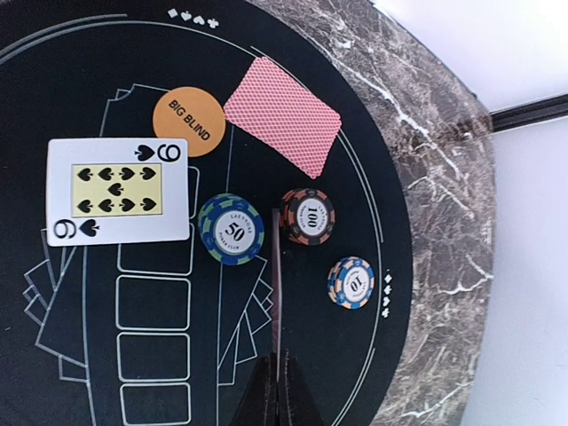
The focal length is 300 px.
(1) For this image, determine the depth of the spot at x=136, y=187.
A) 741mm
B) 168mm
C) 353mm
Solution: B
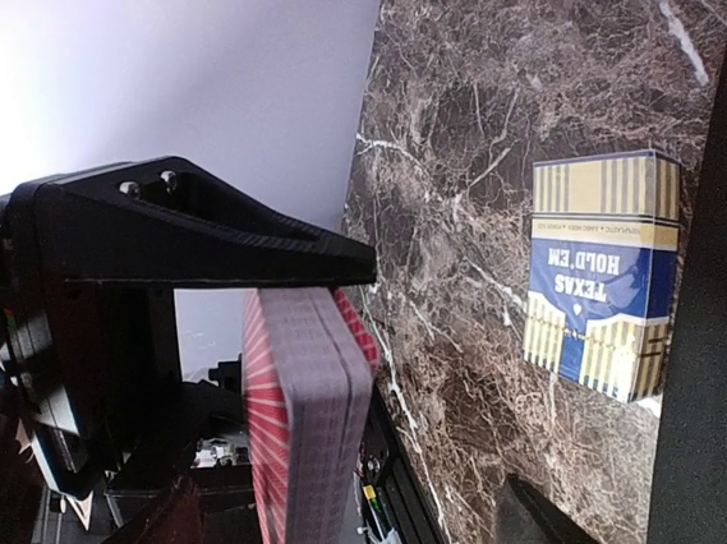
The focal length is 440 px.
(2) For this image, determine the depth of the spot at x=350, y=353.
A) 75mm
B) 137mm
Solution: A
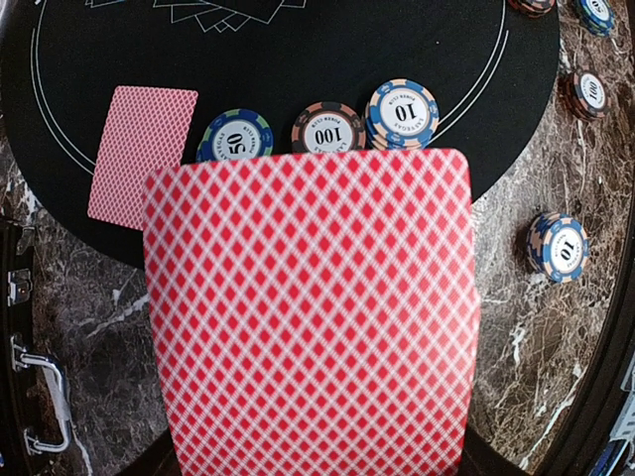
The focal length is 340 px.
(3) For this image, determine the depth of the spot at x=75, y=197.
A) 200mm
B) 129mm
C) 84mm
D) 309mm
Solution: A
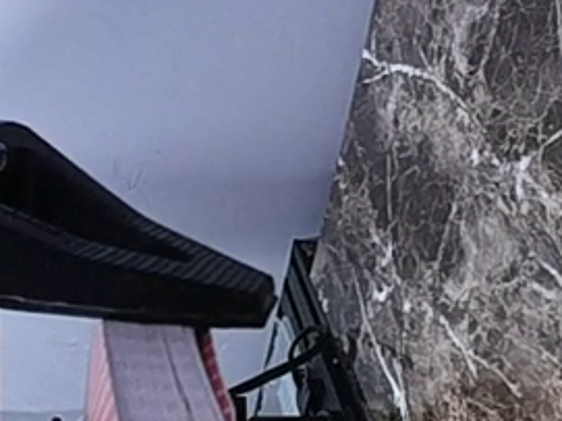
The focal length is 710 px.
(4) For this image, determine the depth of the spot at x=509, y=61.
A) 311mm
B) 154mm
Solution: A
